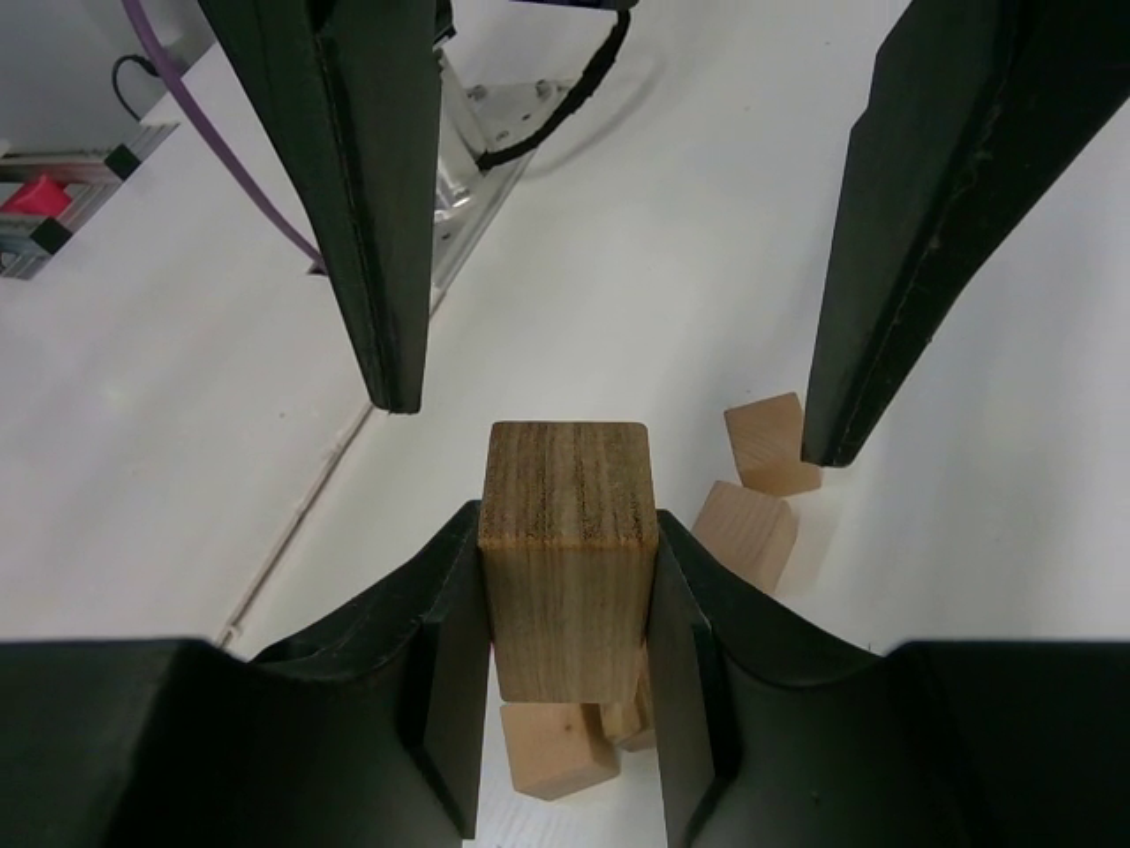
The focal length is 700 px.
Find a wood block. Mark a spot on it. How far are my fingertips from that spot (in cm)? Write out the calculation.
Where the fingertips would meet: at (564, 533), depth ≈ 14.9 cm
Wood block: at (567, 522), depth ≈ 11.6 cm
Ahead = object depth - fingertip depth = 11.6 - 14.9 = -3.3 cm
Right of the fingertips ≈ 0.1 cm
Down from the fingertips ≈ -0.7 cm
Straight-line distance = √(ahead² + right² + down²) = √((-3.3)² + 0.1² + (-0.7)²) = 3.4 cm
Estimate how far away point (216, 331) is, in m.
0.497
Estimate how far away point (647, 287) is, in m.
0.377
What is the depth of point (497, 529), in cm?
11.4
